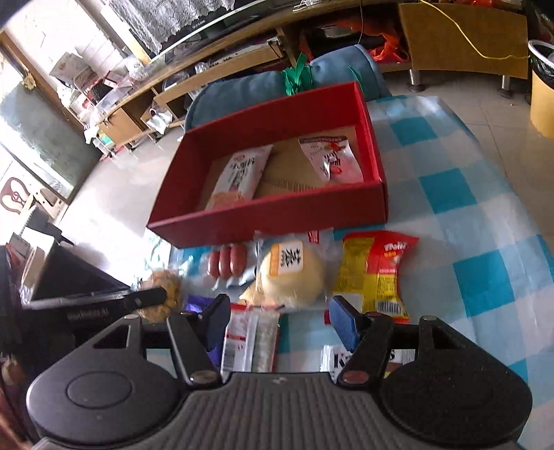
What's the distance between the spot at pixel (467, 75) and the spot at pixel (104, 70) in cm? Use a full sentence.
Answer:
The straight-line distance between the spot at pixel (467, 75) and the spot at pixel (104, 70) is 215.1 cm.
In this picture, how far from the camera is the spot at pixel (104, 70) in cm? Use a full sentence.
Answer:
The spot at pixel (104, 70) sits 121.8 cm from the camera.
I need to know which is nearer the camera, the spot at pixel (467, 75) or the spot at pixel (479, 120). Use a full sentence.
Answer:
Looking at the spot at pixel (467, 75) and the spot at pixel (479, 120), what sits nearer the lens is the spot at pixel (479, 120).
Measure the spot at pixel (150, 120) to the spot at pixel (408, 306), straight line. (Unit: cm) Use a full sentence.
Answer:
Measured in 3D, the distance from the spot at pixel (150, 120) to the spot at pixel (408, 306) is 147.3 cm.
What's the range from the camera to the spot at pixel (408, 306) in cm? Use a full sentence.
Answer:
The distance from the camera to the spot at pixel (408, 306) is 20.2 cm.
